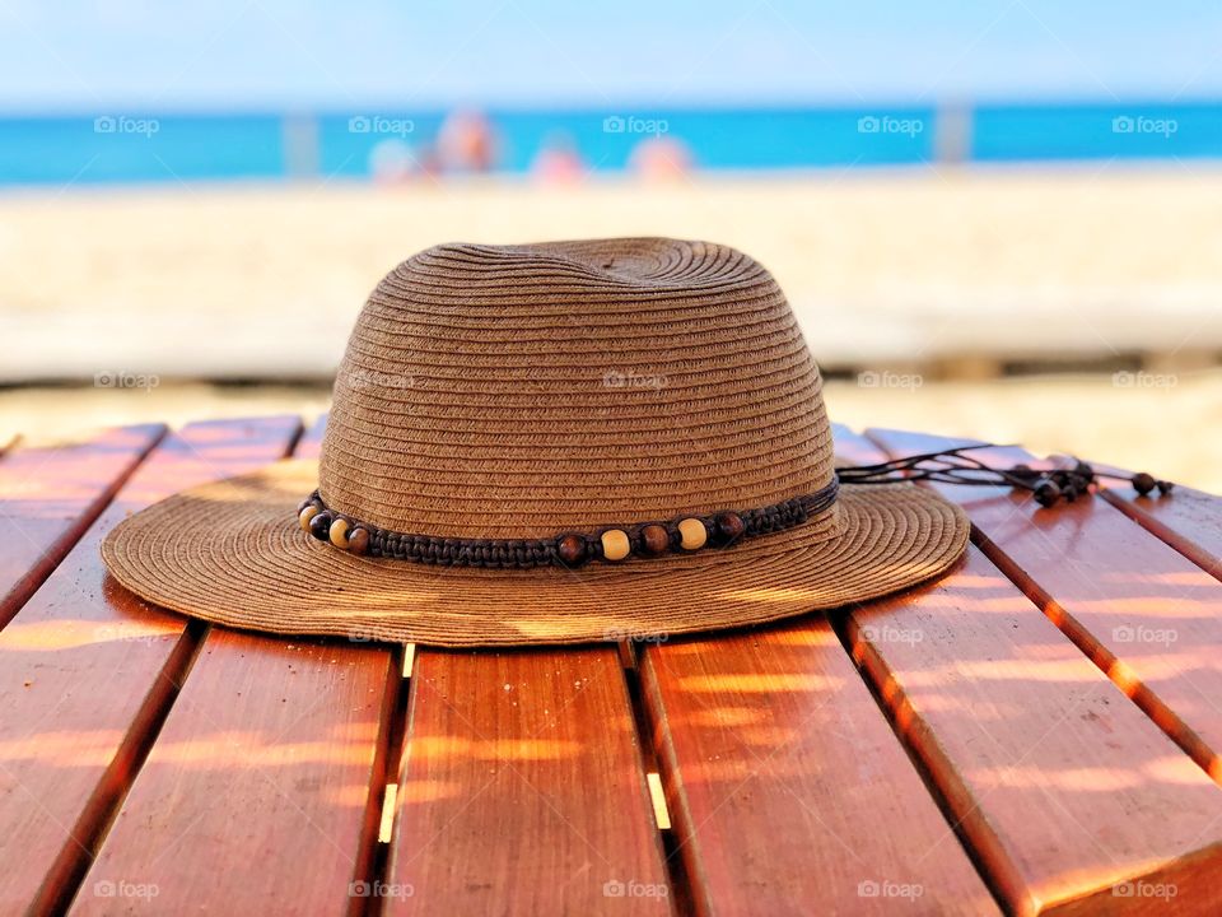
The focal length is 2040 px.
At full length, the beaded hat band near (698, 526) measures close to thirty-three centimetres.
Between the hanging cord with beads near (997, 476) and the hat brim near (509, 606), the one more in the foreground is the hat brim.
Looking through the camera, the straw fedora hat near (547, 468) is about seventy-six centimetres away.
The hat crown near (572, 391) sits seventy-six centimetres from the camera.
